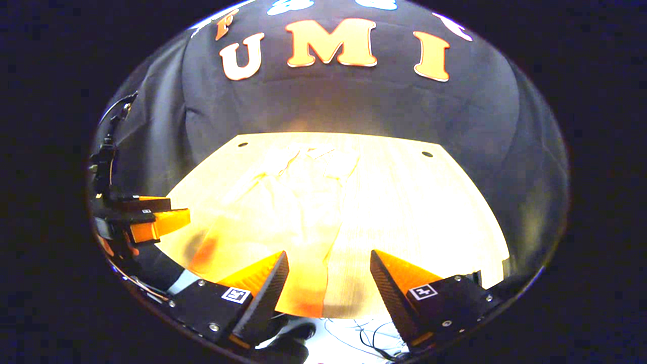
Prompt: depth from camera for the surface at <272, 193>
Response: Looks like 38.0 cm.

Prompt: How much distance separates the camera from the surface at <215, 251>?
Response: Around 24.1 cm.

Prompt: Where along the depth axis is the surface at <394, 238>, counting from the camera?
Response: It's roughly 27.5 cm from the lens.

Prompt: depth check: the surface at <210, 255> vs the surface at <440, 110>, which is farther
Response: The surface at <440, 110>, I'd say.

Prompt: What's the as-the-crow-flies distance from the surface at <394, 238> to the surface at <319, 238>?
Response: Roughly 14.3 cm in a straight line.

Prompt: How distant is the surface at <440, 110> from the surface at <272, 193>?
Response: My estimate is 76.3 cm.

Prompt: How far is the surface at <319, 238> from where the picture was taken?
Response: 28.5 cm, roughly.

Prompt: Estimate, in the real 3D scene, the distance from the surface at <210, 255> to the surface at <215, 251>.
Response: I'd say 1.6 cm.

